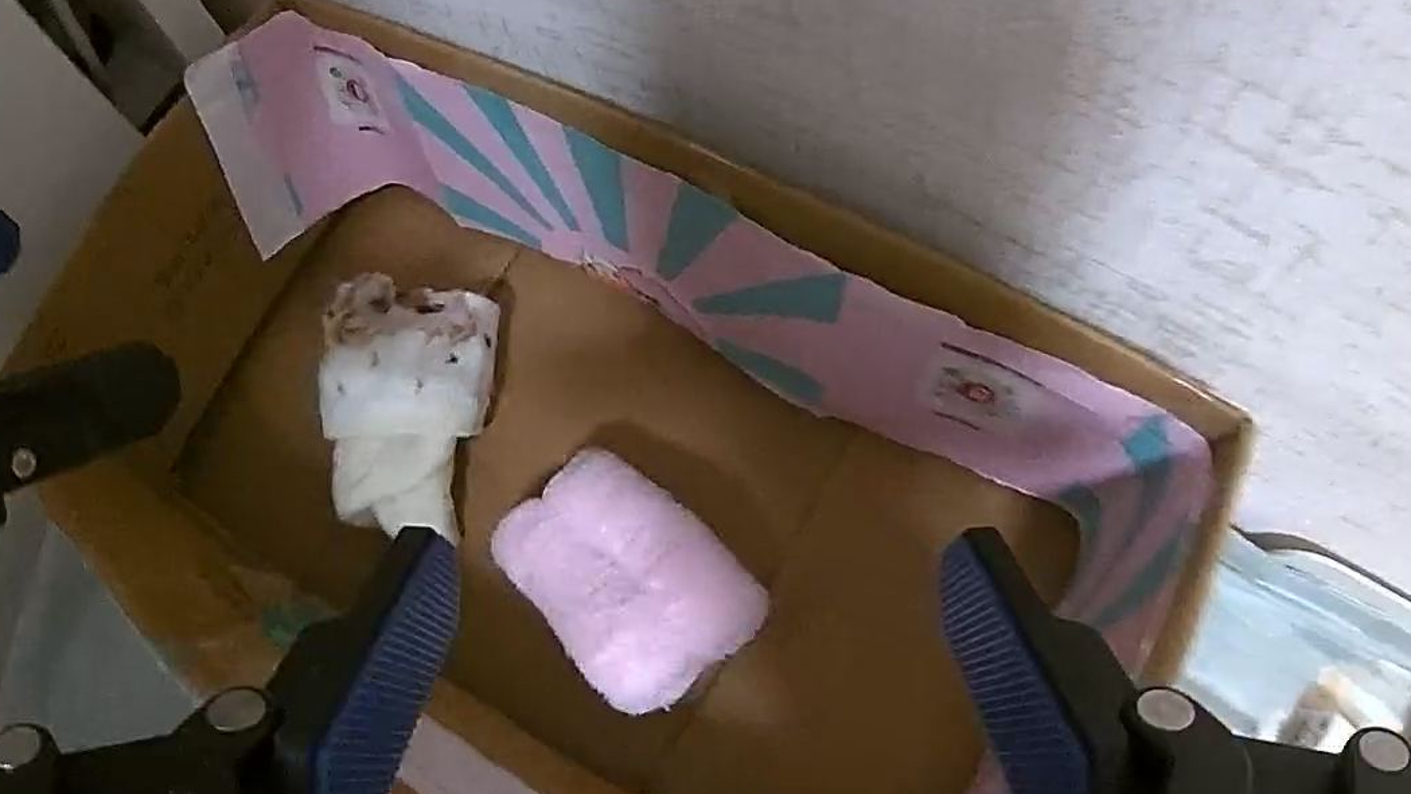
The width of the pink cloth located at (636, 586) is 7.4 centimeters.
